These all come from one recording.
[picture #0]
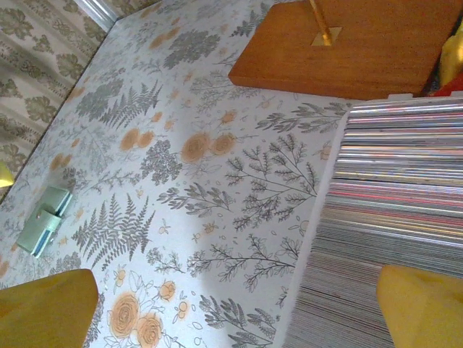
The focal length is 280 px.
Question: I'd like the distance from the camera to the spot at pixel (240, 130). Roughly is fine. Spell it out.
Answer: Three hundred fifteen millimetres

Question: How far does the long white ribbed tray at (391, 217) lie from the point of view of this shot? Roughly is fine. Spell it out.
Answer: One hundred forty-four millimetres

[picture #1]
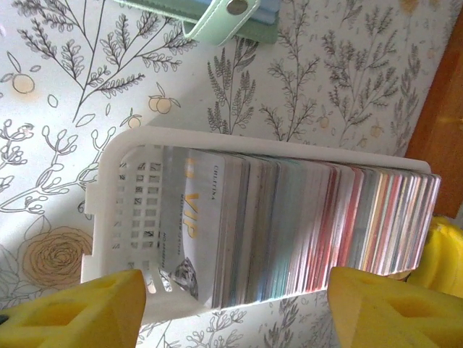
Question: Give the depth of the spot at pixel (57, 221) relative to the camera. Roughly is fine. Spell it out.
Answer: One hundred fifty-eight millimetres

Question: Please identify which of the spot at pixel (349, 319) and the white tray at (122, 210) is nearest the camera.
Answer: The spot at pixel (349, 319)

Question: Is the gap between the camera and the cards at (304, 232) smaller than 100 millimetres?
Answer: No

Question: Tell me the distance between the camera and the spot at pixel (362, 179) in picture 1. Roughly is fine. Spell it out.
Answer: One hundred eighty-three millimetres

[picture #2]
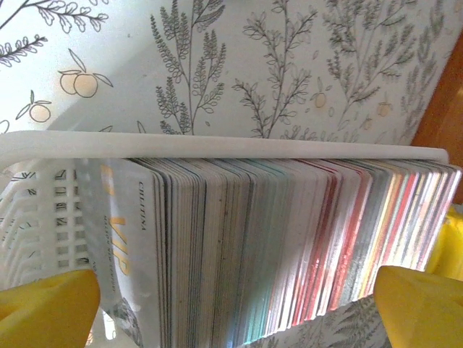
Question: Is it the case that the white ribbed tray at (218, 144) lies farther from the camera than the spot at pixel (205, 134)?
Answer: No

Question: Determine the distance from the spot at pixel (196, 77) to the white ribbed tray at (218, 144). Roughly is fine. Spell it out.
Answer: Forty-seven millimetres

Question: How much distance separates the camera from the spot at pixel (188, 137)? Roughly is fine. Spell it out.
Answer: Ninety-nine millimetres

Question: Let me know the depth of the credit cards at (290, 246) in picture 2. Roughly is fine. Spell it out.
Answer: One hundred twenty-two millimetres

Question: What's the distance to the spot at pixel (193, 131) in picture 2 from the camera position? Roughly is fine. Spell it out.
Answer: One hundred forty-four millimetres

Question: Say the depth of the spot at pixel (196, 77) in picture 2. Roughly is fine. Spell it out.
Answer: One hundred thirty-five millimetres

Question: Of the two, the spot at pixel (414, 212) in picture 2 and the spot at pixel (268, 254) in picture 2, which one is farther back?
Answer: The spot at pixel (414, 212) in picture 2

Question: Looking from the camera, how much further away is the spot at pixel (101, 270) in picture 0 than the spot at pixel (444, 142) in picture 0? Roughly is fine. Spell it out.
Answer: One hundred eighty-two millimetres

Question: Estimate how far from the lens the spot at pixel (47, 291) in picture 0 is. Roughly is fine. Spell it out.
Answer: Seventy-four millimetres

